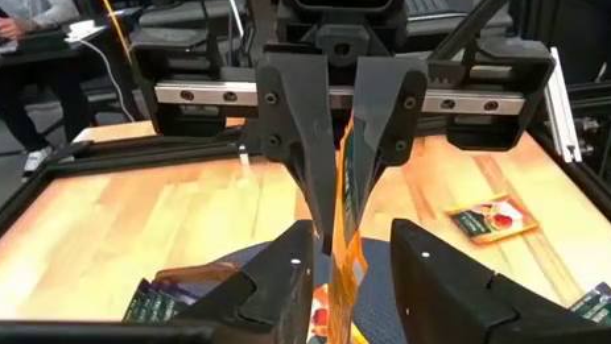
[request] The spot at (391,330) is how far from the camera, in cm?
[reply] 35.5 centimeters
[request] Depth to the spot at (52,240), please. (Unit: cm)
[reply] 53.4 centimeters
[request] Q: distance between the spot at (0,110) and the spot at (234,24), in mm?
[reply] 1985 millimeters
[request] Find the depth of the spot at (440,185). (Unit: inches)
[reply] 20.2 inches
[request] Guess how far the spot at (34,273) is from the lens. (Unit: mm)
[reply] 486 millimeters
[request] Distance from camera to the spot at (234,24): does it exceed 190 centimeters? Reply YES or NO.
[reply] NO
